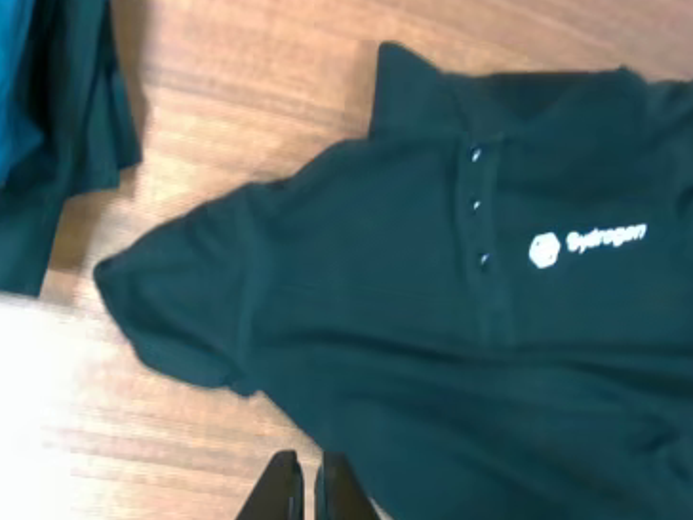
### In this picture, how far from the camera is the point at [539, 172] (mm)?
438 millimetres

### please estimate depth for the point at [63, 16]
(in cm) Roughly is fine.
32 centimetres

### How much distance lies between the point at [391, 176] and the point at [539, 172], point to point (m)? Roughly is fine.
0.11 metres

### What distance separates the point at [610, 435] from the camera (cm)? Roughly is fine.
44 centimetres

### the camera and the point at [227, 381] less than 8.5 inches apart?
no

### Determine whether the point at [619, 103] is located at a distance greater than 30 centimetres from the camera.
yes

